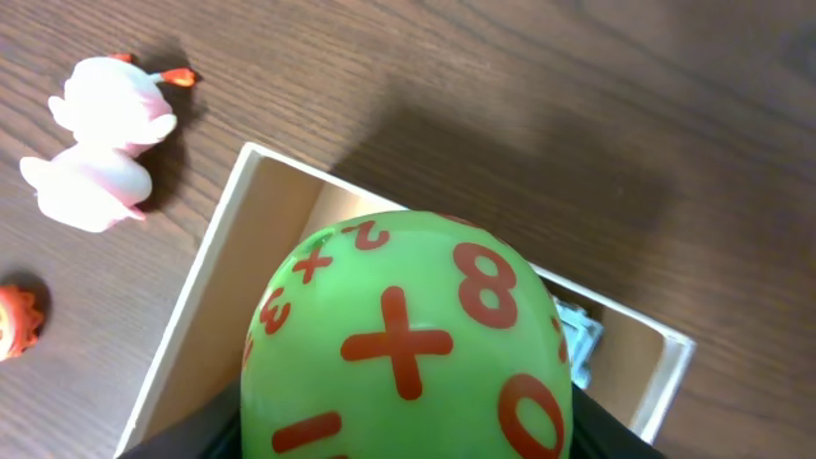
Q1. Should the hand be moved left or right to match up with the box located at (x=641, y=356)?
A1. Right

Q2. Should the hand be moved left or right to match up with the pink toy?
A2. Left

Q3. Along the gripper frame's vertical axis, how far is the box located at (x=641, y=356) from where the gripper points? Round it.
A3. 0.05 m down

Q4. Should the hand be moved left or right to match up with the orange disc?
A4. Left

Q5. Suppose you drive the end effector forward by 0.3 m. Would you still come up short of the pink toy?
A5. No

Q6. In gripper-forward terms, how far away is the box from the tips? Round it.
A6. 0.06 m

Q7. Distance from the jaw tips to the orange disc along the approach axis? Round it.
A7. 0.16 m

